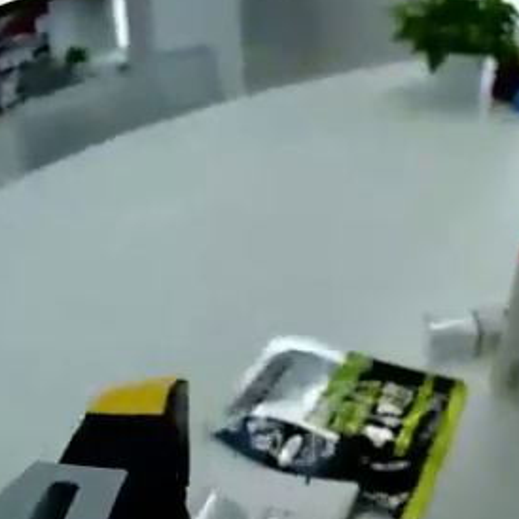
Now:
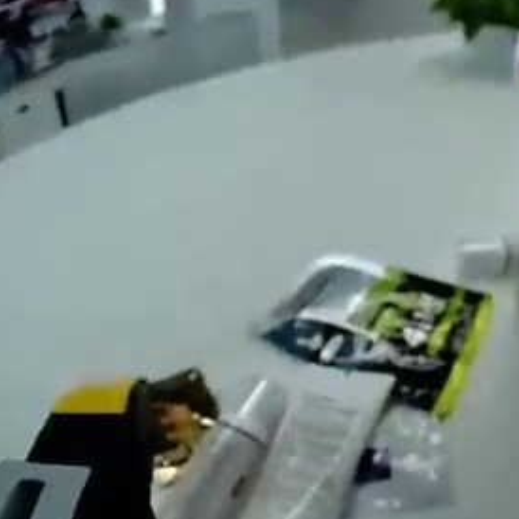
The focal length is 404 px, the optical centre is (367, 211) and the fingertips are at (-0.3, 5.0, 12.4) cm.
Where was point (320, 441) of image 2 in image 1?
out of view
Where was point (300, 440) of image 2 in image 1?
out of view
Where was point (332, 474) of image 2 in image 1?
out of view
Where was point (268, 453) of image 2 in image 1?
out of view
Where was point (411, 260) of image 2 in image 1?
[375, 342]
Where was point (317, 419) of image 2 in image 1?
out of view
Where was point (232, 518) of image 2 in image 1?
out of view
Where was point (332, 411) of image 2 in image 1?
out of view
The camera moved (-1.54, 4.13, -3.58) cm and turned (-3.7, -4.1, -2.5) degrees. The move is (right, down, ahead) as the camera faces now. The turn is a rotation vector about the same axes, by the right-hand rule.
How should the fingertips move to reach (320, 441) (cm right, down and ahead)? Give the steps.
Same point in image 1: out of view, so can't triangulate
Depth ≈ 19.5 cm
Right of the camera ≈ -2.6 cm
Down from the camera ≈ 12.7 cm
Offset = (right, down, depth) − fingertips = (-2.6, 12.7, 19.5) − (-0.3, 5.0, 12.4) = (-2.3, 7.7, 7.1) cm
Would the fingertips close on that exact spot? no
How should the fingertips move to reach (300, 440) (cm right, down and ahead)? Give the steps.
Same point in image 1: out of view, so can't triangulate
Depth ≈ 19.5 cm
Right of the camera ≈ -3.7 cm
Down from the camera ≈ 12.7 cm
Offset = (right, down, depth) − fingertips = (-3.7, 12.7, 19.5) − (-0.3, 5.0, 12.4) = (-3.4, 7.7, 7.1) cm
Would the fingertips close on that exact spot? no
